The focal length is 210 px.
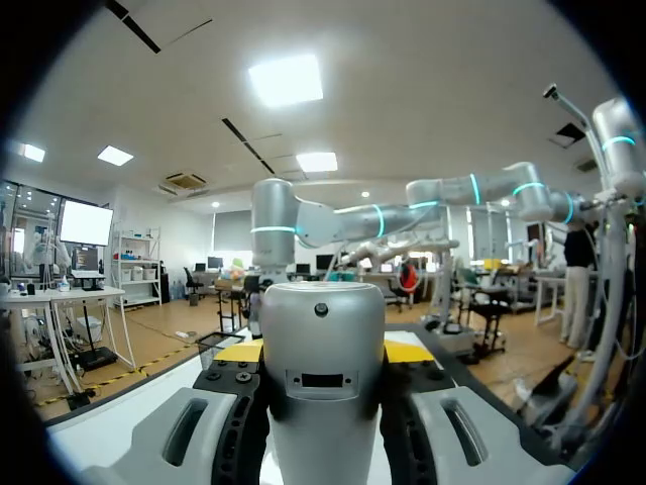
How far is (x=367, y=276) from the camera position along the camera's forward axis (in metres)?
4.86

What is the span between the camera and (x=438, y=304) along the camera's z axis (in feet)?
6.72

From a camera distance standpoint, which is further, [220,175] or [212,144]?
[220,175]

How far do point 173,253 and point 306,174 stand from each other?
389.4 cm

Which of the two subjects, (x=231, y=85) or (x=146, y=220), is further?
(x=146, y=220)

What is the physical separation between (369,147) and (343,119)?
75.7 cm

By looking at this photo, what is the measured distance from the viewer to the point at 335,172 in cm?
375.4

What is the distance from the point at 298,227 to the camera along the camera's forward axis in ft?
1.64

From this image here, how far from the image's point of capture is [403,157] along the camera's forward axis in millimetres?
3048

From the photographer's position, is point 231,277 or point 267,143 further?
point 267,143

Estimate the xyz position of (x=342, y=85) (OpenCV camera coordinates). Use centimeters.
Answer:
(14.0, -157.7, 159.9)

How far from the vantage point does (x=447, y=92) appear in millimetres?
1462

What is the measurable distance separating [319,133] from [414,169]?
1.91 meters

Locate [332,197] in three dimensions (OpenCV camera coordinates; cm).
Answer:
(10.6, -123.1, 490.3)

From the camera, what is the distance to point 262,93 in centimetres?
155.0

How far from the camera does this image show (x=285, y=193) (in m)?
0.45

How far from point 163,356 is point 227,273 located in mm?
1252
